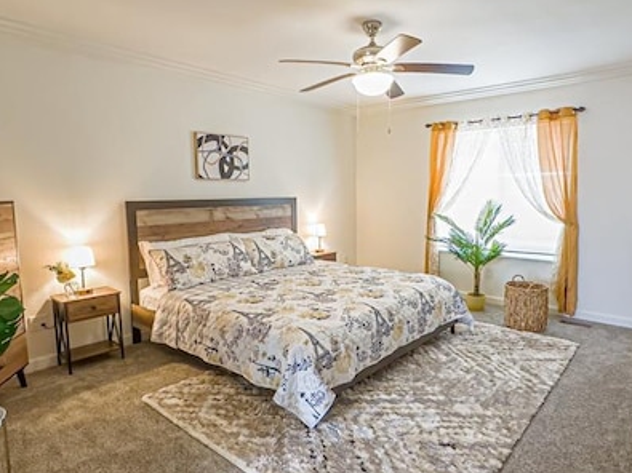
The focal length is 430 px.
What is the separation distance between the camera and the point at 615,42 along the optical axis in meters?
3.21

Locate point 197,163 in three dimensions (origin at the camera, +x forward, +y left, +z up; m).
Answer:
(4.39, 1.17, 0.73)

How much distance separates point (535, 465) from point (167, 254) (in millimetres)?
3047

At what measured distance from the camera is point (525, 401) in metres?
2.68

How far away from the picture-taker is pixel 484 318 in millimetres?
4471

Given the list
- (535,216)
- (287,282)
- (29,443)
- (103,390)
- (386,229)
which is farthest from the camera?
(386,229)

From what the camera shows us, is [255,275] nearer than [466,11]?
No

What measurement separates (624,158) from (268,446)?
13.5ft

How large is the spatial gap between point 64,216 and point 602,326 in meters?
5.00

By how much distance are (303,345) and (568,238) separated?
3.29m

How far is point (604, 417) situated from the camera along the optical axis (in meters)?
2.47

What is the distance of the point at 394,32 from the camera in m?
3.12

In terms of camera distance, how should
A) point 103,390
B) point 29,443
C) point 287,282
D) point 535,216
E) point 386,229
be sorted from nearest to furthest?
point 29,443 < point 103,390 < point 287,282 < point 535,216 < point 386,229

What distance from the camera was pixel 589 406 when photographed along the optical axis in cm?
260

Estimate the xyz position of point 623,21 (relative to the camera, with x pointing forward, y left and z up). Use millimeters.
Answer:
(2817, -2130, 1488)

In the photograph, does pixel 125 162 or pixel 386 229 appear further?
pixel 386 229

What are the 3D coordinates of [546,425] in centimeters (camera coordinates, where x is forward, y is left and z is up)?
(242, -136, -111)

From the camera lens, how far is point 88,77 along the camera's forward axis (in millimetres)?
3644

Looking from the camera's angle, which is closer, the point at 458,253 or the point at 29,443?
the point at 29,443

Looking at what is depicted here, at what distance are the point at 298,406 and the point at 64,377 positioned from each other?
1.96 m

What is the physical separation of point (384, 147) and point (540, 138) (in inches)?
80.2

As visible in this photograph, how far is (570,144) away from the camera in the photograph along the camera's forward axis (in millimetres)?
4216

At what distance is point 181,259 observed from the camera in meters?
3.76
